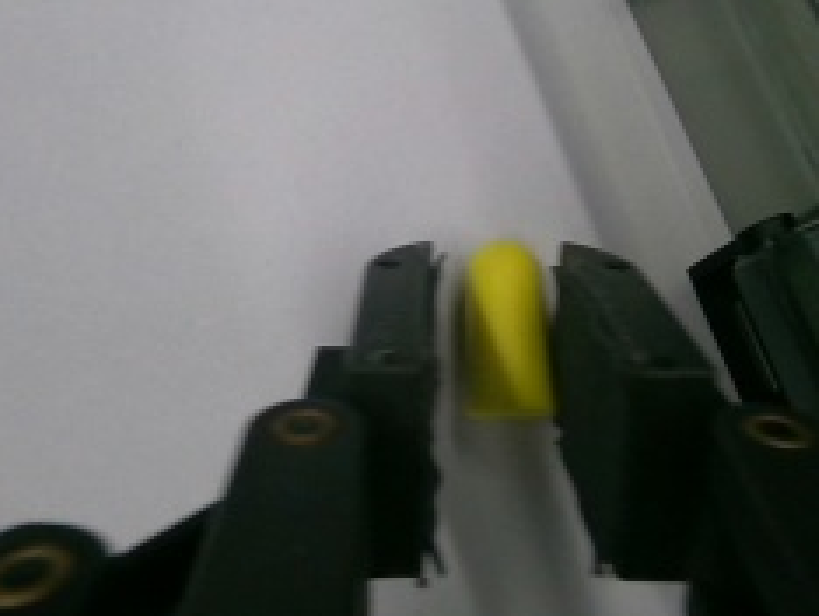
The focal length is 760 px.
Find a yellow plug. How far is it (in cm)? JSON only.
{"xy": [509, 379], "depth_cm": 8.9}
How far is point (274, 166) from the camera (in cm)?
11.9
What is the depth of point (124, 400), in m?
0.110
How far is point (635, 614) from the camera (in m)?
0.103
